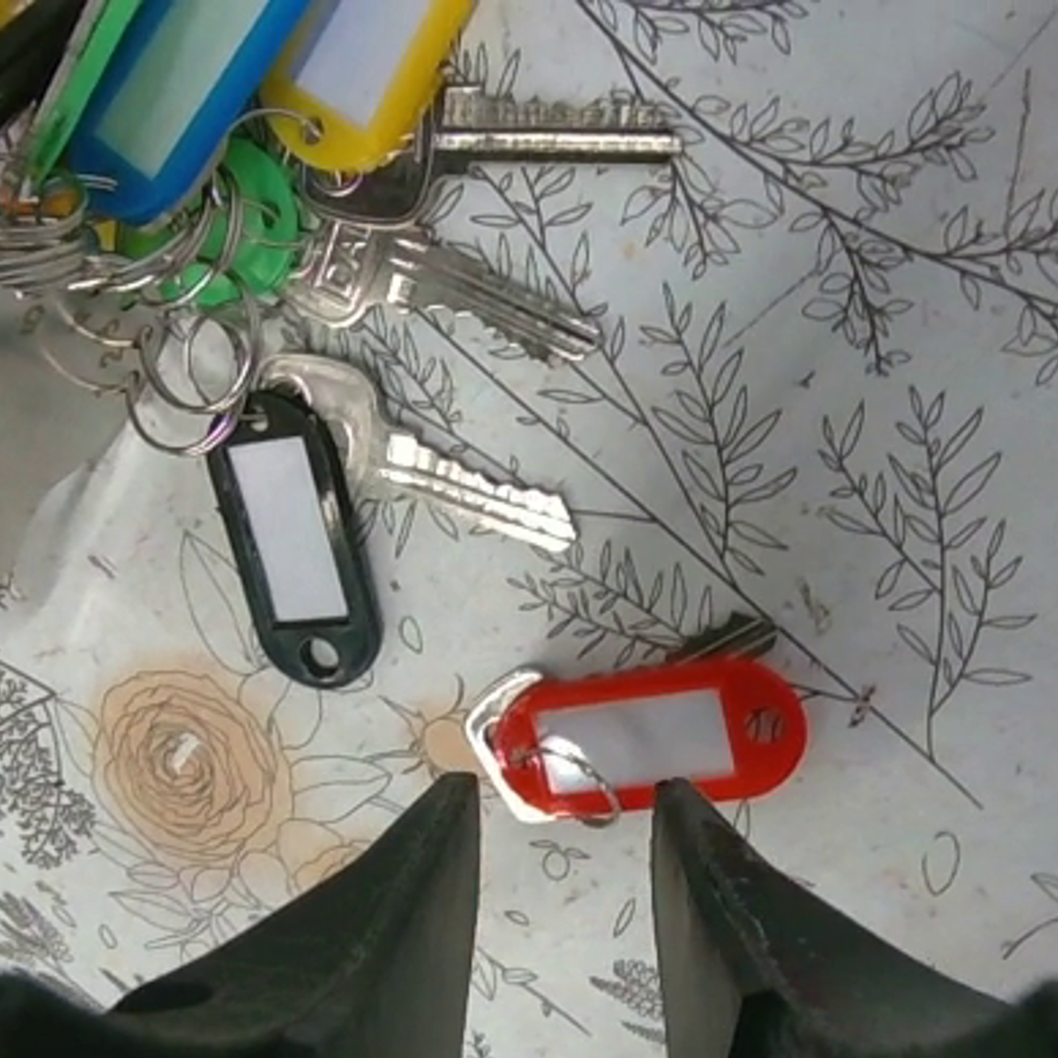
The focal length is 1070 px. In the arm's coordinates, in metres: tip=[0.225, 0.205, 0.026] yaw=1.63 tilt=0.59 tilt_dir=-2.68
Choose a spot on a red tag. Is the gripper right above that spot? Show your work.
Red tag: pixel (653, 743)
Going straight down, the gripper lands at: (599, 742)
Gap right in the image ≈ 0.009 m
Gap up in the image ≈ 0.000 m
Image right, in the arm's axes = (cos(yaw), sin(yaw)) = (cos(1.63), sin(1.63)) = (-0.059, 0.998)
Image up, in the arm's axes = (-sin(yaw), cos(yaw)) = (-0.998, -0.059)
Move = gap right · image right + gap up · image up = 0.009 · (-0.059, 0.998) + 0.000 · (-0.998, -0.059) = (-0.001, 0.009) m
Goal = tip + move = (0.225, 0.205) + (-0.001, 0.009) = (0.224, 0.214) m
Distance to move = √((-0.001)² + 0.009²) = 0.009 m
Lined up (within 0.02 m)? 0.009 < 0.02, so yes
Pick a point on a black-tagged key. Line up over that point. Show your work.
Black-tagged key: pixel (293, 530)
Going straight down, the gripper lands at: (599, 742)
Gap right in the image ≈ -0.048 m
Gap up in the image ≈ 0.032 m
Image right, in the arm's axes = (cos(yaw), sin(yaw)) = (cos(1.63), sin(1.63)) = (-0.059, 0.998)
Image up, in the arm's axes = (-sin(yaw), cos(yaw)) = (-0.998, -0.059)
Move = gap right · image right + gap up · image up = -0.048 · (-0.059, 0.998) + 0.032 · (-0.998, -0.059) = (-0.029, -0.050) m
Goal = tip + move = (0.225, 0.205) + (-0.029, -0.050) = (0.196, 0.155) m
Distance to move = √((-0.029)² + (-0.050)²) = 0.058 m
Lined up to begin with (within 0.02 m)? 0.058 ≥ 0.02, so no
